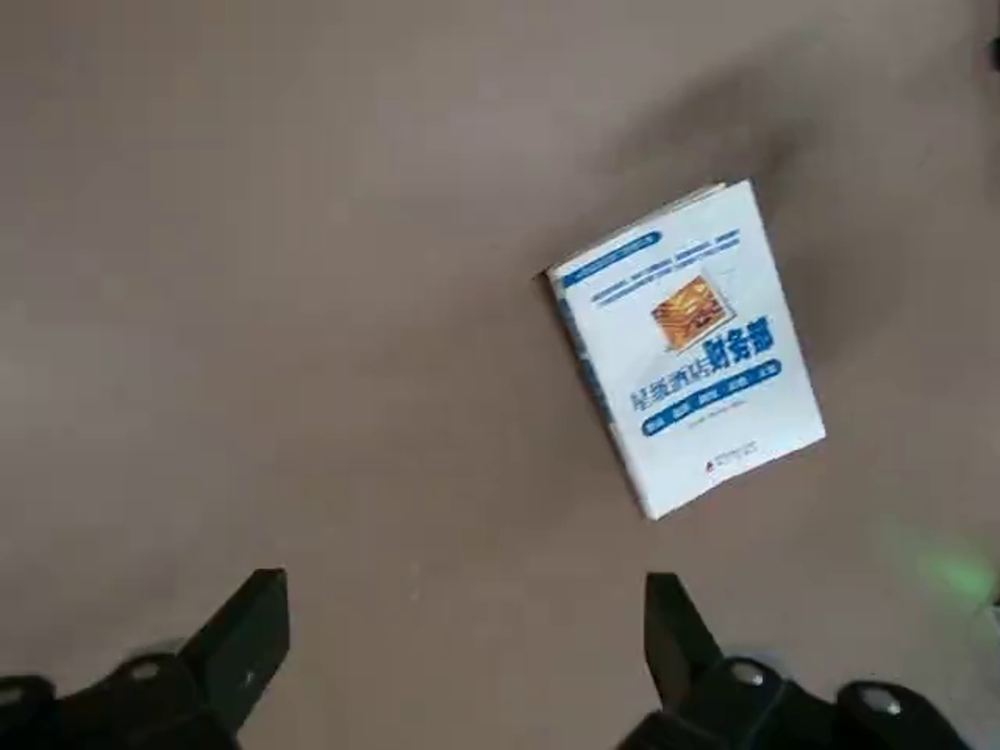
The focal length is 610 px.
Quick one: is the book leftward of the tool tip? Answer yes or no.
No.

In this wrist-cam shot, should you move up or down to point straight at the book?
Up.

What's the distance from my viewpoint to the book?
Roughly 49.0 cm.

